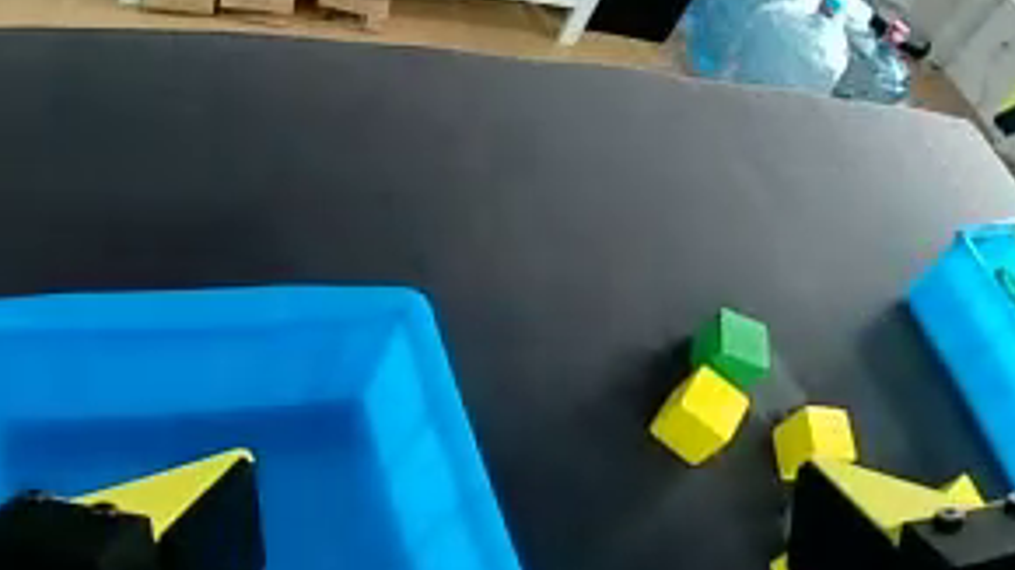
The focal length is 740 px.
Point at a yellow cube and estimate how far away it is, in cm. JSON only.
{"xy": [705, 410], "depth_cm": 32.3}
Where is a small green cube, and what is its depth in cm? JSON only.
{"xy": [736, 340], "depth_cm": 36.1}
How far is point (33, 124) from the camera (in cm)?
30.5
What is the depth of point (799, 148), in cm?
57.7
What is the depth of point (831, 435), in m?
0.339
